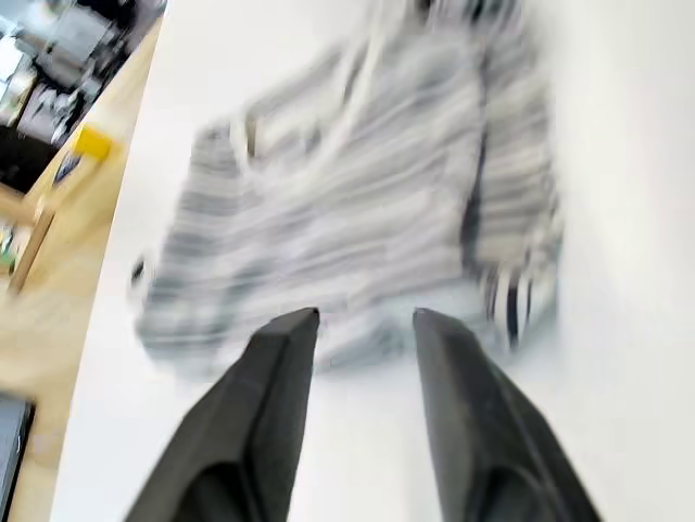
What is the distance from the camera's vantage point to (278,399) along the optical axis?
65mm

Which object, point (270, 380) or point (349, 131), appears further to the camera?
point (349, 131)

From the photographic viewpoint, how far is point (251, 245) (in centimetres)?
24.8

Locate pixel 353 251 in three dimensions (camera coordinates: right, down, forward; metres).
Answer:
(-0.001, -0.018, 0.189)

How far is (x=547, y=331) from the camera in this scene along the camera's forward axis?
13.6 cm

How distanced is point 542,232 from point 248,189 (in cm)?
22.4

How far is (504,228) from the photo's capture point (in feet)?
0.50

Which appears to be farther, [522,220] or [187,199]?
[187,199]

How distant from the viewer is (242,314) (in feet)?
0.76

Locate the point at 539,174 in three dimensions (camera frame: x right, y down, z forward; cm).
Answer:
(8.7, -5.2, 15.6)

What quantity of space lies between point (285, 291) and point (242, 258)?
2.24 inches

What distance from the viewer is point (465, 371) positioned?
2.62 inches

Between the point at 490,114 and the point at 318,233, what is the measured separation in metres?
0.12

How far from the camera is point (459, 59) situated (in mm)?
186

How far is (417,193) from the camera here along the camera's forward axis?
179mm

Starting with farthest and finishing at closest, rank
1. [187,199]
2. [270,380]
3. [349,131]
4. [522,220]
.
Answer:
[187,199], [349,131], [522,220], [270,380]

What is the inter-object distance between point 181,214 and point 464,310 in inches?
10.57

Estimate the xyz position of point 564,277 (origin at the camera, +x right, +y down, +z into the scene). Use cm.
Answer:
(8.8, -0.2, 13.8)

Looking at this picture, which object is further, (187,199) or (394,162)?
(187,199)

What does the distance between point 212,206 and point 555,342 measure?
0.28 m

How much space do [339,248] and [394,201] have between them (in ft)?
0.14

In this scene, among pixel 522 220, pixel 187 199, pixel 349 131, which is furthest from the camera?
pixel 187 199

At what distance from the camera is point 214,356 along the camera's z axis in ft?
0.77
